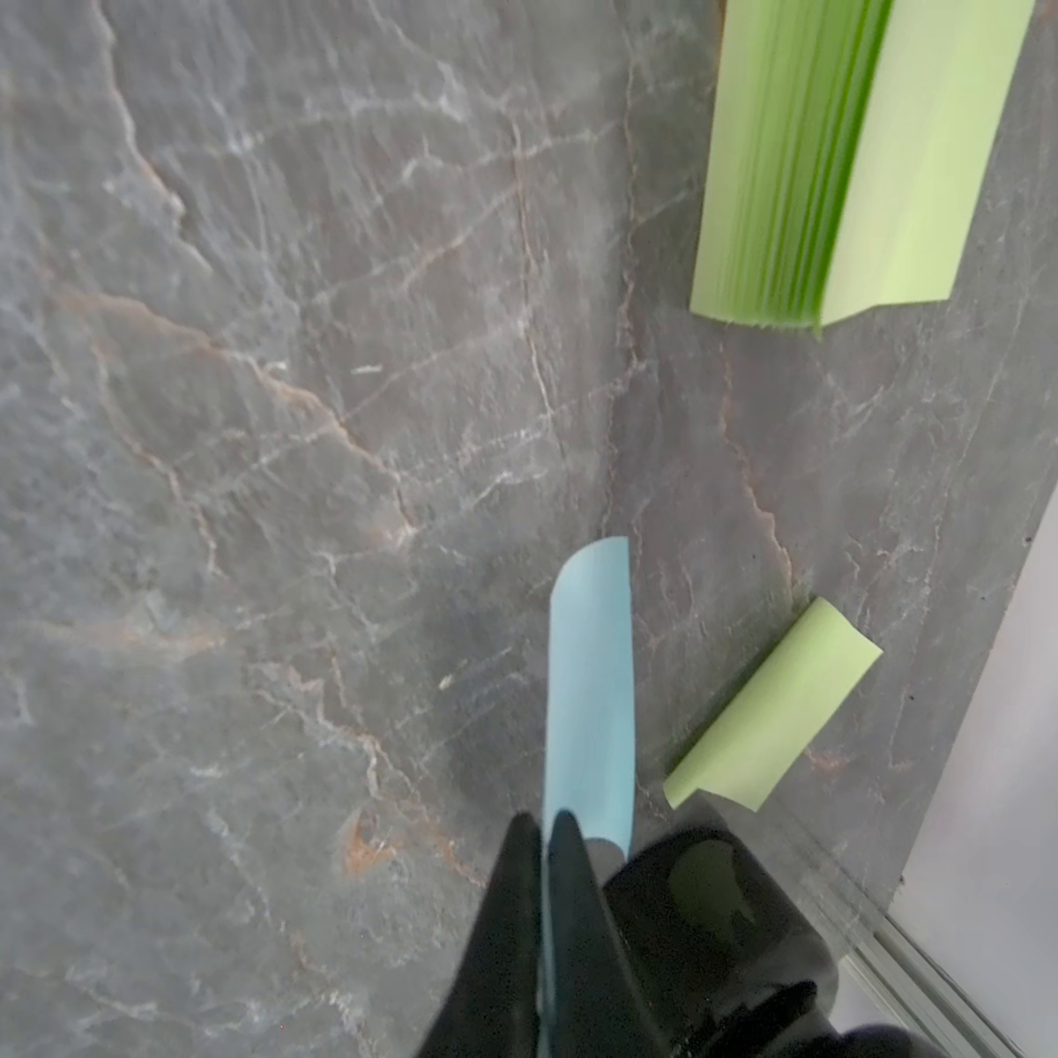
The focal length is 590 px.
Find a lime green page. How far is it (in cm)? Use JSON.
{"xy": [774, 706], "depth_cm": 19.4}
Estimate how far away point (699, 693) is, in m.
0.187
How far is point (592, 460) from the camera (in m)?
0.132
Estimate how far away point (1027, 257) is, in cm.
18.1
